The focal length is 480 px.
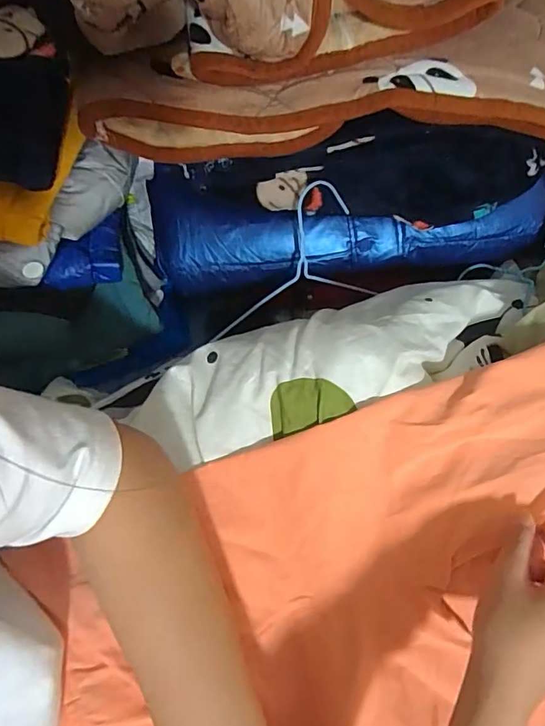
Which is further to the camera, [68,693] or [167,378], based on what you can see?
[167,378]

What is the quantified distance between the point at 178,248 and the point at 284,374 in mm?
244

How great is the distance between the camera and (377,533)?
0.373 m

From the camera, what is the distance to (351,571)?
14.59 inches

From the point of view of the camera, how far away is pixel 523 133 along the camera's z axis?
0.421m

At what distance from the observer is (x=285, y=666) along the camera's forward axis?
0.358 m

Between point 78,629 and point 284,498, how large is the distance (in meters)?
0.147

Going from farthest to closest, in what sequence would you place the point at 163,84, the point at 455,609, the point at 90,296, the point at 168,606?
the point at 90,296 > the point at 163,84 > the point at 455,609 > the point at 168,606

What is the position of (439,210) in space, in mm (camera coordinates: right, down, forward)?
(189, -172, 498)

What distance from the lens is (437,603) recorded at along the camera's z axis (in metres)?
0.362

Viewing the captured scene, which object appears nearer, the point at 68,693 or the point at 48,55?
the point at 68,693

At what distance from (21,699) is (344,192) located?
1.488 feet

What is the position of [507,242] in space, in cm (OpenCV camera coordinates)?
(29.2, -14.9, 53.4)

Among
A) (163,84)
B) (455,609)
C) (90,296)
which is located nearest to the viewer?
(455,609)

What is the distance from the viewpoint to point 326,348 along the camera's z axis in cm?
38.9

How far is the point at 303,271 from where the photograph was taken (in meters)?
0.517

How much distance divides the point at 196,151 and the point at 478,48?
25.9 cm

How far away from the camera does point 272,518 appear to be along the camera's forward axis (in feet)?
1.237

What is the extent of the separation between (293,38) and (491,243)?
319mm

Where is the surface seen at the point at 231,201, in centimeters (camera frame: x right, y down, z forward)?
(-3.7, -17.3, 51.3)

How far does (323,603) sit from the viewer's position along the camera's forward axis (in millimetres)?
368

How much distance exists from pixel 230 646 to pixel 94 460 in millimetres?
137

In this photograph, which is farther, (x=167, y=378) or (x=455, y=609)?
(x=167, y=378)
